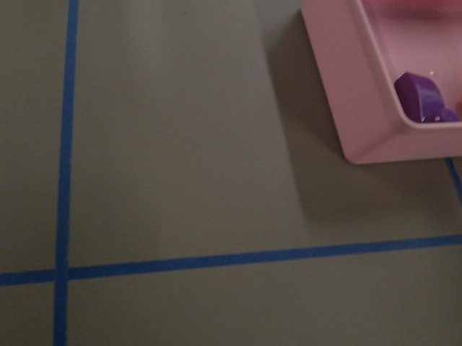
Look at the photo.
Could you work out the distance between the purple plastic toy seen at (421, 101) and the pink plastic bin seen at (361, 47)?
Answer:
Best guess: 0.097 m.
